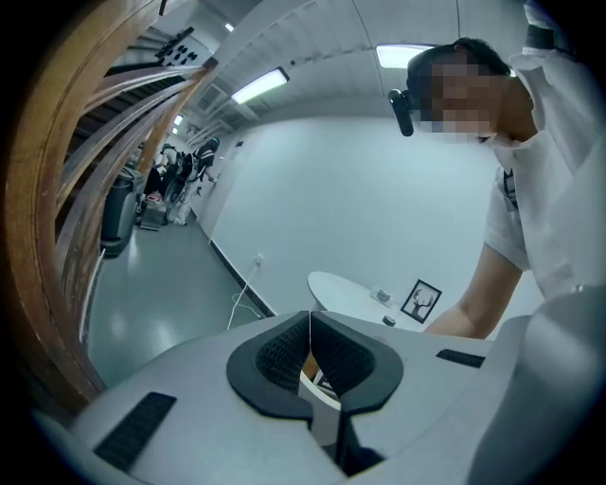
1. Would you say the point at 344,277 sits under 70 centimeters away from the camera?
no
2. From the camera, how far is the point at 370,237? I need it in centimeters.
around 92.7 centimeters
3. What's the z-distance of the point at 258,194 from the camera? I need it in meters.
around 1.591 meters
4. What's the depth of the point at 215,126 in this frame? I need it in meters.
around 2.691 meters
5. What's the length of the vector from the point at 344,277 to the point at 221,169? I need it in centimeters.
around 296.1 centimeters
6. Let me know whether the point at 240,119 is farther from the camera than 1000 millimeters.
yes
